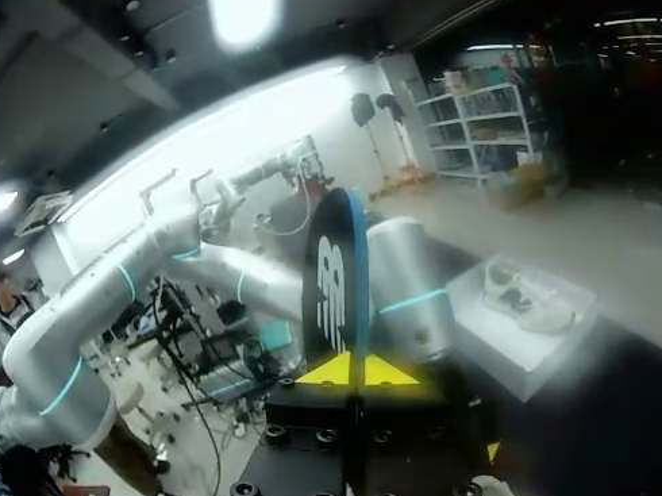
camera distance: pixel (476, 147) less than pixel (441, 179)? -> Yes.
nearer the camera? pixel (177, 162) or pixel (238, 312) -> Pixel (238, 312) is the nearer one.
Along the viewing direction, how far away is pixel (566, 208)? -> 2.24 metres.
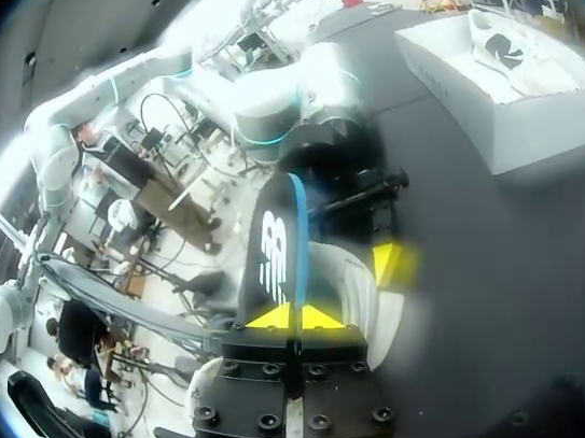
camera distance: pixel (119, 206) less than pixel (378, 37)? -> No.
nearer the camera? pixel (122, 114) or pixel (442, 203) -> Pixel (442, 203) is the nearer one.
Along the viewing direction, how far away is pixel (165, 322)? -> 0.78 metres.
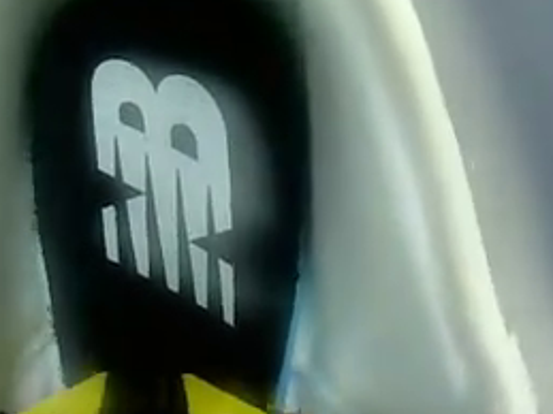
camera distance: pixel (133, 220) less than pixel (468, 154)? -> Yes.
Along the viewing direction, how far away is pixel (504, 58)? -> 0.15 metres.
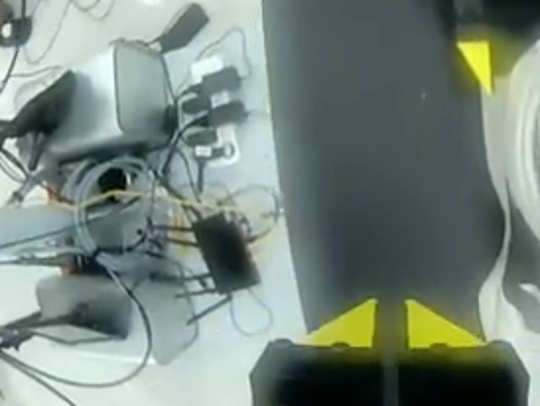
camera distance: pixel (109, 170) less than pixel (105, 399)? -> Yes.
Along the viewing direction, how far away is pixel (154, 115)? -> 1.02 metres.
